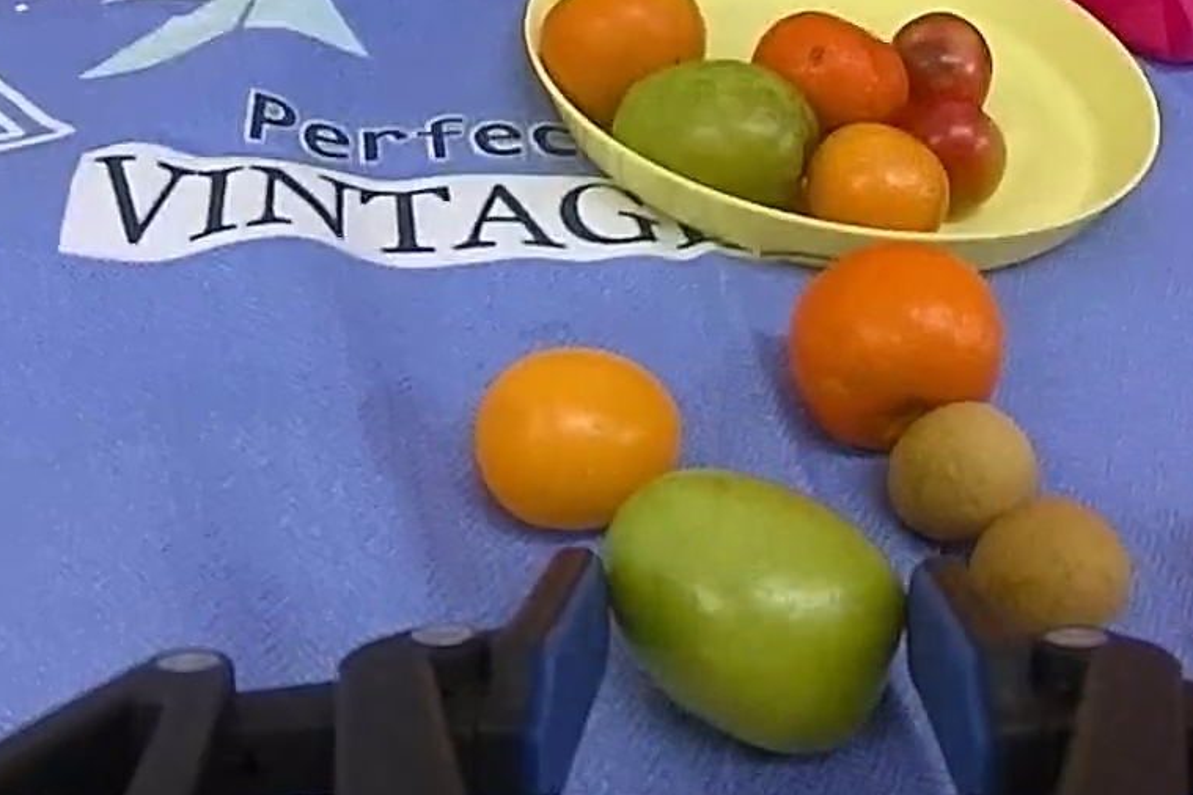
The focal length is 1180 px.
Which would a tape measure from the camera show a smaller reading for, the orange at pixel (901, 324) or the green fruit at pixel (761, 608)?
A: the orange B: the green fruit
B

To centre the yellow plate at pixel (1075, 112) by extending the frame, which side should I extend, right or left?
A: left B: right
B

